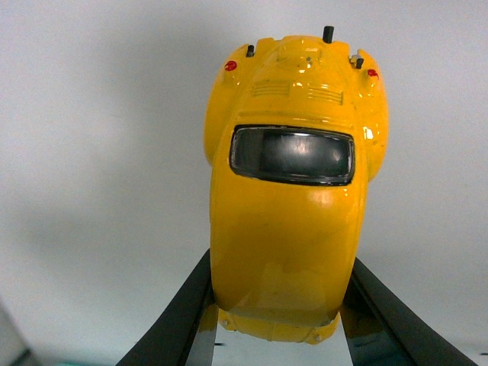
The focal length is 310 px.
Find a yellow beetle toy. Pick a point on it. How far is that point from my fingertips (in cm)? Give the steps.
Where the fingertips would meet: pixel (270, 251), depth ~ 10.2 cm
Yellow beetle toy: pixel (293, 229), depth ~ 6.6 cm
Forward = object depth - fingertip depth = 6.6 - 10.2 = -3.6 cm
Right of the fingertips ~ 0.2 cm
Down from the fingertips ~ -1.2 cm
Straight-line distance = sqrt(forward**2 + right**2 + down**2) = sqrt((-3.6)**2 + 0.2**2 + (-1.2)**2) = 3.8 cm
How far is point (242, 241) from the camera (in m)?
0.069
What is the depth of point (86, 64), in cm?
15.6
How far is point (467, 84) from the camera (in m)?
0.115
